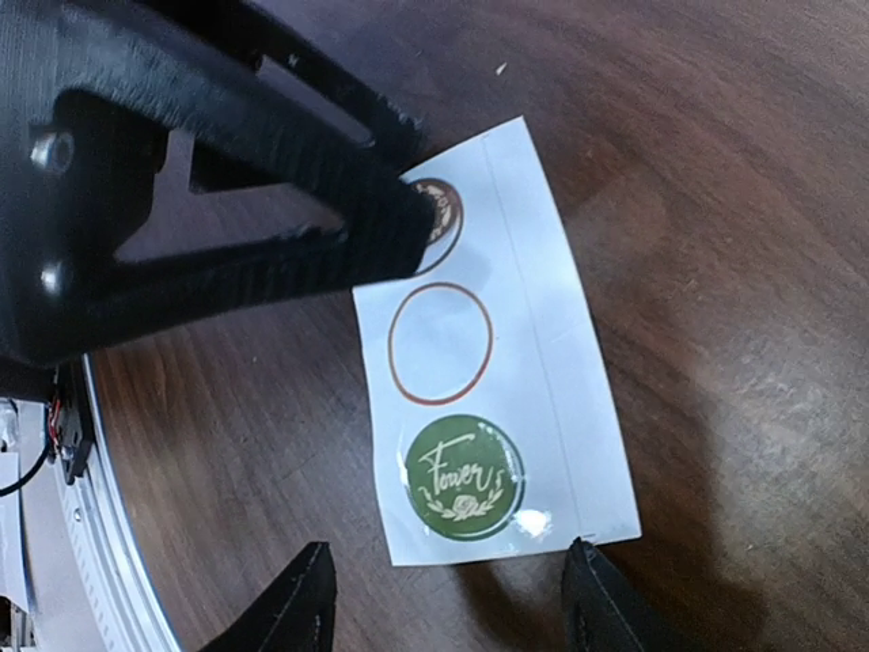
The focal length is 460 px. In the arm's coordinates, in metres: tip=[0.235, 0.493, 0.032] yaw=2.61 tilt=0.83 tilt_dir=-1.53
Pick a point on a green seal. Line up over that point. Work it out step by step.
Green seal: pixel (466, 474)
Where the gripper would land: (483, 553)
Error right in the image: about -0.004 m
Error up in the image: about 0.021 m
Image right, in the arm's axes = (cos(yaw), sin(yaw)) = (cos(2.61), sin(2.61)) = (-0.862, 0.507)
Image up, in the arm's axes = (-sin(yaw), cos(yaw)) = (-0.507, -0.862)
Move = error right * image right + error up * image up = -0.004 * (-0.862, 0.507) + 0.021 * (-0.507, -0.862) = (-0.007, -0.020) m
Goal = tip + move = (0.235, 0.493) + (-0.007, -0.020) = (0.228, 0.473) m
Length of the move = sqrt((-0.007)^2 + (-0.020)^2) = 0.021 m
Lined up before moving (within 0.02 m)? 0.021 >= 0.02, so no
